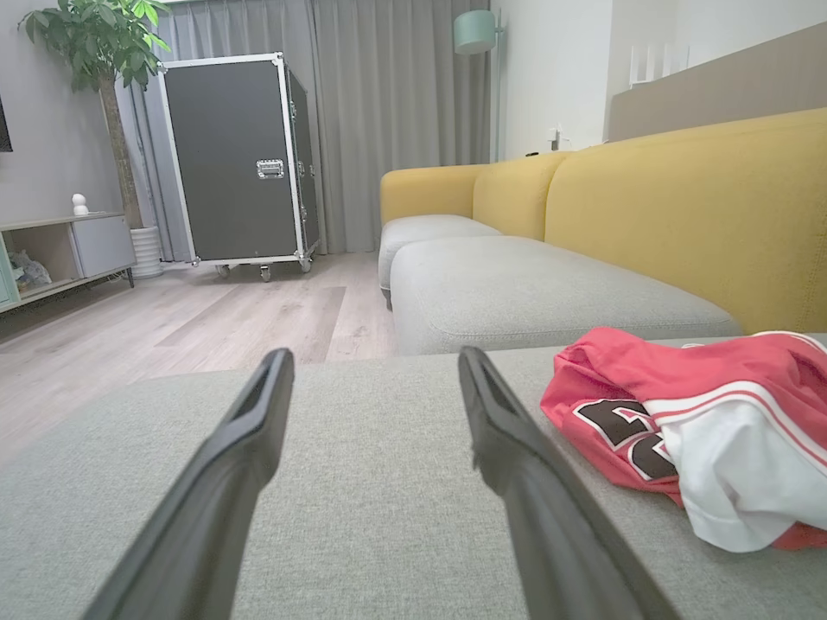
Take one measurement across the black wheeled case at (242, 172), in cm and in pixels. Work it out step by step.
Real size ≈ 119.0 cm
Edge pixels: (229, 57), (253, 264)
Size in pixels = √((253 − 229)² + (264 − 57)²) = 208 px
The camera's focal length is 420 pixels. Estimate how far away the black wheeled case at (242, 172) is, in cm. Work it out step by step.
Depth = focal length × real size ÷ size in pixels = 420 × 119.0 ÷ 208 = 240.3 cm
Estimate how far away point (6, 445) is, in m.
1.071
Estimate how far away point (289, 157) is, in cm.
254.8
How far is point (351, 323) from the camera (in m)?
1.876
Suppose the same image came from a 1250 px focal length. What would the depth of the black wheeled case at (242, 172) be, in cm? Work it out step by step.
Depth = focal length × real size ÷ size in pixels = 1250 × 119.0 ÷ 208 = 715.1 cm
